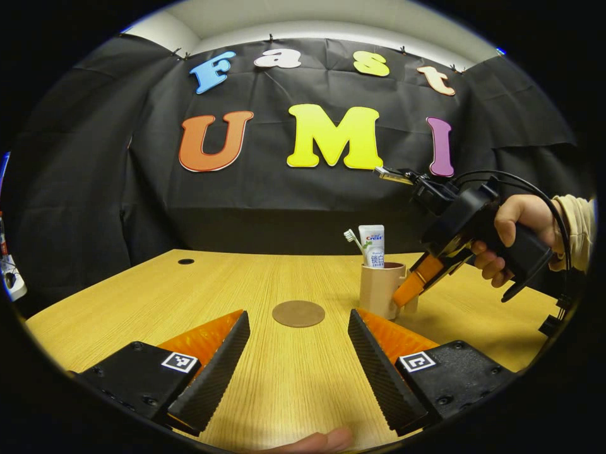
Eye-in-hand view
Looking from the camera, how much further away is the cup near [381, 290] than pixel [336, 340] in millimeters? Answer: 41 millimetres.
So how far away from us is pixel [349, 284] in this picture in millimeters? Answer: 449 millimetres.
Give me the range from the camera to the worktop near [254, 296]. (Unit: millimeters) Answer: 369 millimetres.
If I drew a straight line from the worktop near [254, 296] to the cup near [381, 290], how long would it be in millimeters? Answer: 240 millimetres.
